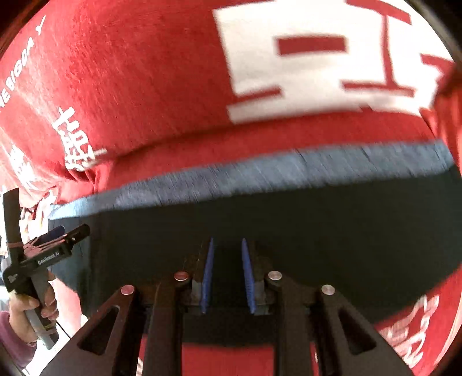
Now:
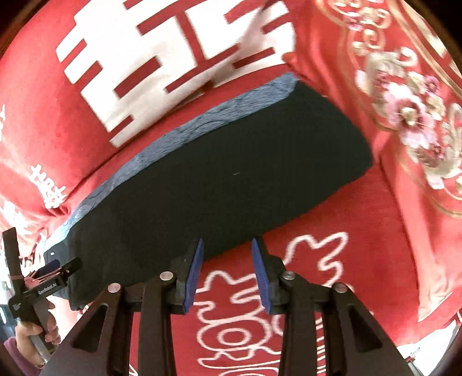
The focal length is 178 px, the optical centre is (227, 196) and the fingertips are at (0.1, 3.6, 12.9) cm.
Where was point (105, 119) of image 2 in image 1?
[237, 71]
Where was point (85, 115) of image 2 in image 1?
[201, 47]
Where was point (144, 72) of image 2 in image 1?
[324, 45]
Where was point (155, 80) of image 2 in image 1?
[331, 63]
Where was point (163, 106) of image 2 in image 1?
[325, 100]
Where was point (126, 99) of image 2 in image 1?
[283, 62]
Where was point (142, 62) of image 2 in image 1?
[328, 32]
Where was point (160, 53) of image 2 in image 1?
[352, 38]
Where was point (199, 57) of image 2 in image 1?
[389, 76]
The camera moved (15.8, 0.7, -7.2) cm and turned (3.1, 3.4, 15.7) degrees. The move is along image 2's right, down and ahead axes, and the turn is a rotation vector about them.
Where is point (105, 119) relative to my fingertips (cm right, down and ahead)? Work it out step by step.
In image 1: (237, 71)
Lens distortion: too large to triangulate
Estimated depth ≈ 19.1 cm
Right of the camera ≈ -17.4 cm
Down from the camera ≈ -10.9 cm
Offset = (right, down, depth) - fingertips = (-17.4, -10.9, 19.1) - (0.1, 3.6, 12.9) = (-17.5, -14.5, 6.2) cm
Is that point where the fingertips would close? no
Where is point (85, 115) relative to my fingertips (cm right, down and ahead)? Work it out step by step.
In image 1: (201, 47)
Lens distortion: too large to triangulate
Estimated depth ≈ 17.4 cm
Right of the camera ≈ -20.6 cm
Down from the camera ≈ -11.6 cm
Offset = (right, down, depth) - fingertips = (-20.6, -11.6, 17.4) - (0.1, 3.6, 12.9) = (-20.7, -15.2, 4.5) cm
Is that point where the fingertips would close? no
